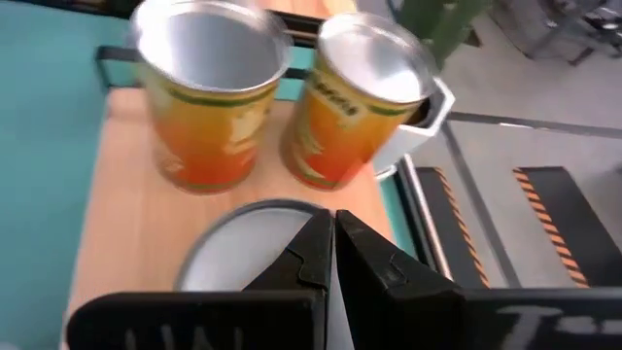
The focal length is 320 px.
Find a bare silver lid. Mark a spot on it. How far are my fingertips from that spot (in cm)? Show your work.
Where the fingertips would meet: at (340, 227), depth ≈ 10.9 cm
Bare silver lid: at (376, 54), depth ≈ 17.0 cm
Ahead = object depth - fingertip depth = 17.0 - 10.9 = 6.1 cm
Right of the fingertips ≈ 2.6 cm
Down from the fingertips ≈ -8.2 cm
Distance = √(ahead² + right² + down²) = √(6.1² + 2.6² + (-8.2)²) = 10.5 cm
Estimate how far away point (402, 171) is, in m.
0.44
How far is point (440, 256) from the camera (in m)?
0.38
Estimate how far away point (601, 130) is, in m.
2.35
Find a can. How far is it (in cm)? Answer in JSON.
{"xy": [370, 84], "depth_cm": 15.7}
